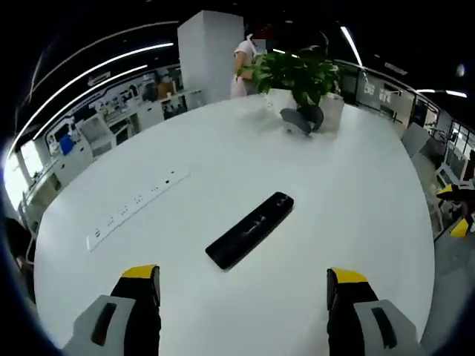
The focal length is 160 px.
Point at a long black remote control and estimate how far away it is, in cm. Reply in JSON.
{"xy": [238, 241], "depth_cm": 19.4}
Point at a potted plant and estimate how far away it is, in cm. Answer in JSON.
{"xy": [295, 81], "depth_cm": 40.1}
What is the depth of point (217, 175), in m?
0.315
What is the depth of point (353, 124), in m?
0.567
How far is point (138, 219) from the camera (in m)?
0.237
